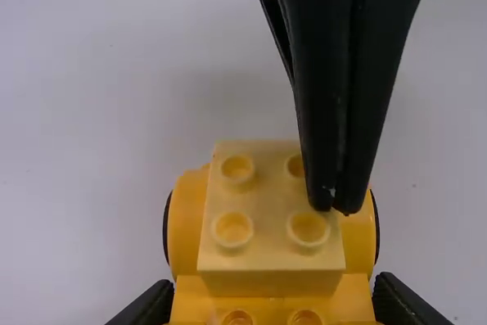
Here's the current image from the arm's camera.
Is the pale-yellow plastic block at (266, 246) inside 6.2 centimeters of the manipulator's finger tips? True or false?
True.
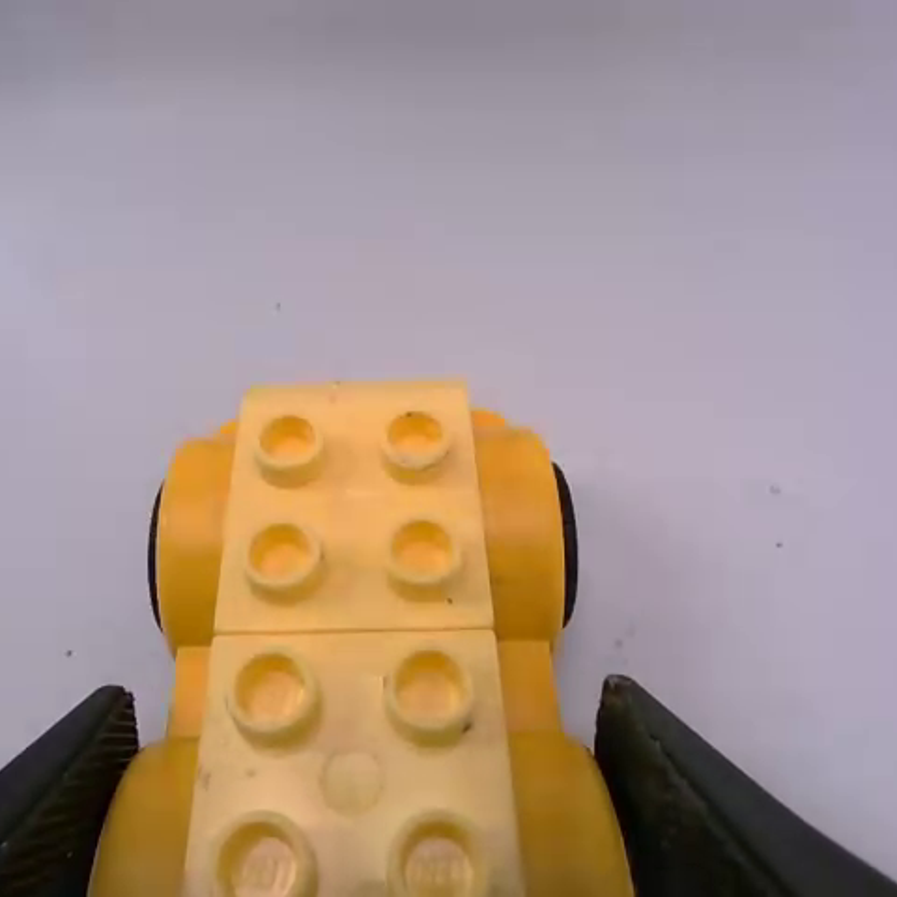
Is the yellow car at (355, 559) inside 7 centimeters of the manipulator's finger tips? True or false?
True.
